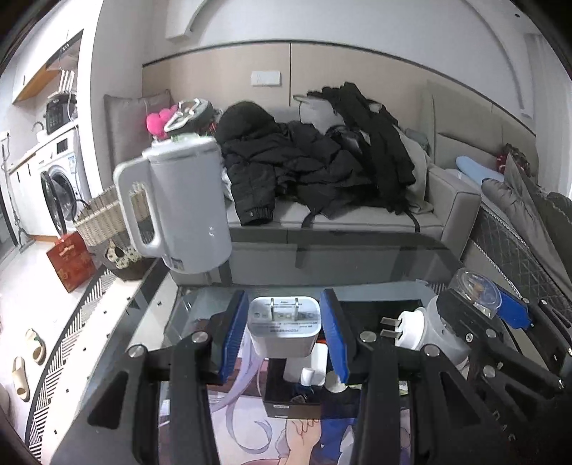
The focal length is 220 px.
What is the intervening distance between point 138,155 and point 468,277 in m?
1.366

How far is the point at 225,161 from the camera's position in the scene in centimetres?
86.8

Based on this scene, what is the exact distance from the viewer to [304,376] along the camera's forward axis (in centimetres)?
17.9

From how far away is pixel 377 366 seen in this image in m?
0.057

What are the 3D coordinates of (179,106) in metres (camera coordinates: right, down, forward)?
(-0.619, -0.774, 1.012)

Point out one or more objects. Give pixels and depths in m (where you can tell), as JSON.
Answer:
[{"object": "sofa", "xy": [358, 215], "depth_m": 0.751}, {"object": "glass table", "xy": [358, 264]}, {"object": "open black box", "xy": [293, 401], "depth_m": 0.140}, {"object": "white electric kettle", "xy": [186, 204], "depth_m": 0.311}, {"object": "white charger", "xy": [284, 331], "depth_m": 0.115}, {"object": "lamp", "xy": [439, 322]}]

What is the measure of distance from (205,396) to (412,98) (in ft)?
5.278

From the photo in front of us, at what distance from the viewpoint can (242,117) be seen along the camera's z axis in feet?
2.828

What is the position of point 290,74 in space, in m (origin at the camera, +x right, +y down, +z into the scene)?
(0.032, -0.957, 1.026)

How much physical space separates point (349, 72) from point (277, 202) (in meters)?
0.968

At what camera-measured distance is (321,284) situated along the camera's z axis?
36.1 centimetres

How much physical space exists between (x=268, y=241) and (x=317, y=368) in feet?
0.998

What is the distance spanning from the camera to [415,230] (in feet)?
2.397

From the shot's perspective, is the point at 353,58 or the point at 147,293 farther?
the point at 353,58

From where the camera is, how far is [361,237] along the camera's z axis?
490mm

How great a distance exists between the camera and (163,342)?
23.9 centimetres

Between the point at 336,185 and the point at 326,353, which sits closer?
the point at 326,353

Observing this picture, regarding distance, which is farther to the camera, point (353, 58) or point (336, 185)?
point (353, 58)
